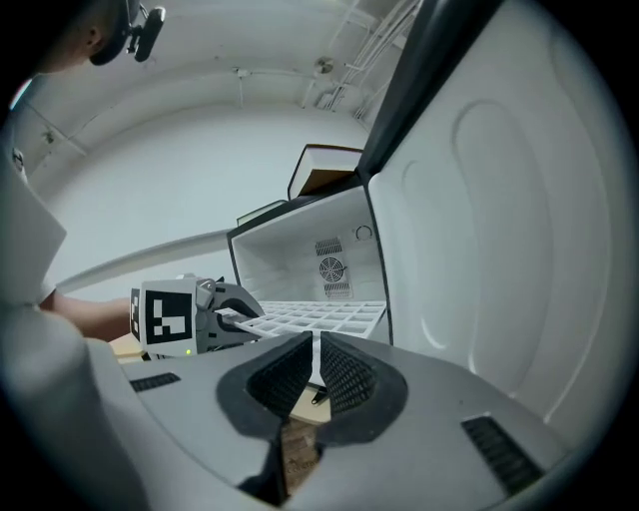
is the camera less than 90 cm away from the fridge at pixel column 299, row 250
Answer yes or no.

yes

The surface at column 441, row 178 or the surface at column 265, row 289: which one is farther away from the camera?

The surface at column 265, row 289, by depth.

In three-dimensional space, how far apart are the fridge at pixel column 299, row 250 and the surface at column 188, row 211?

It's about 119.4 cm.

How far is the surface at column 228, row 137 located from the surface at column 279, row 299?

My estimate is 166.1 cm.

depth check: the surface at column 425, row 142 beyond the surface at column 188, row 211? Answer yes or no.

no

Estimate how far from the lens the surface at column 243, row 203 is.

The depth is 119.7 cm.

